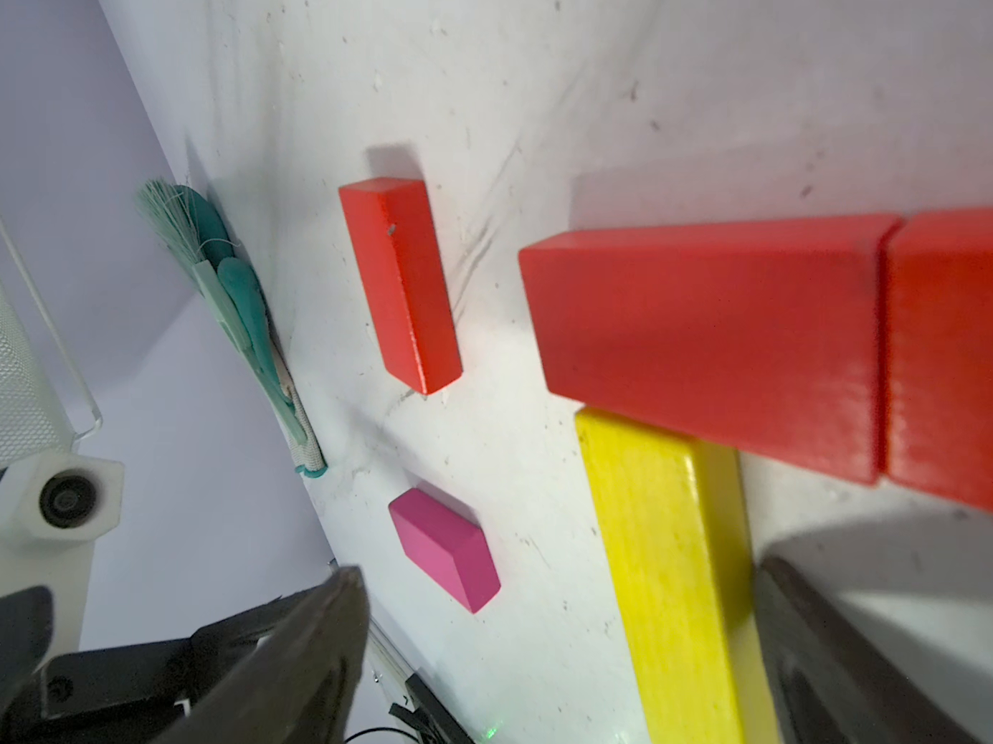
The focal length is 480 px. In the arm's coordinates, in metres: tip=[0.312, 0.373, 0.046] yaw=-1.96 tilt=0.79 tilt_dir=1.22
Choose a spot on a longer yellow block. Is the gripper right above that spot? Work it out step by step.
Longer yellow block: pixel (664, 480)
Where the gripper would land: (612, 539)
Gap right in the image: about 0.009 m
Gap up in the image: about 0.024 m
Image right, in the arm's axes = (cos(yaw), sin(yaw)) = (cos(-1.96), sin(-1.96)) = (-0.379, -0.925)
Image up, in the arm's axes = (-sin(yaw), cos(yaw)) = (0.925, -0.379)
Move = gap right * image right + gap up * image up = 0.009 * (-0.379, -0.925) + 0.024 * (0.925, -0.379) = (0.019, -0.017) m
Target = tip + move = (0.312, 0.373) + (0.019, -0.017) = (0.331, 0.356) m
Length of the move = sqrt(0.019^2 + (-0.017)^2) = 0.025 m
Lined up (within 0.02 m)? 0.025 >= 0.02, so no
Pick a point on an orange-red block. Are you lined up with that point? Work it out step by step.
Orange-red block: pixel (387, 208)
Where the gripper would land: (612, 539)
Gap right in the image: about -0.081 m
Gap up in the image: about 0.052 m
Image right, in the arm's axes = (cos(yaw), sin(yaw)) = (cos(-1.96), sin(-1.96)) = (-0.379, -0.925)
Image up, in the arm's axes = (-sin(yaw), cos(yaw)) = (0.925, -0.379)
Move = gap right * image right + gap up * image up = -0.081 * (-0.379, -0.925) + 0.052 * (0.925, -0.379) = (0.079, 0.055) m
Target = tip + move = (0.312, 0.373) + (0.079, 0.055) = (0.391, 0.428) m
Length of the move = sqrt(0.079^2 + 0.055^2) = 0.096 m
Lined up (within 0.02 m)? 0.096 >= 0.02, so no
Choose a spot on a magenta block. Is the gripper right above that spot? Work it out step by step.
Magenta block: pixel (444, 543)
Where the gripper would land: (612, 539)
Gap right in the image: about -0.081 m
Gap up in the image: about -0.076 m
Image right, in the arm's axes = (cos(yaw), sin(yaw)) = (cos(-1.96), sin(-1.96)) = (-0.379, -0.925)
Image up, in the arm's axes = (-sin(yaw), cos(yaw)) = (0.925, -0.379)
Move = gap right * image right + gap up * image up = -0.081 * (-0.379, -0.925) + (-0.076) * (0.925, -0.379) = (-0.040, 0.104) m
Target = tip + move = (0.312, 0.373) + (-0.040, 0.104) = (0.272, 0.477) m
Length of the move = sqrt((-0.040)^2 + 0.104^2) = 0.111 m
Lined up (within 0.02 m)? 0.111 >= 0.02, so no
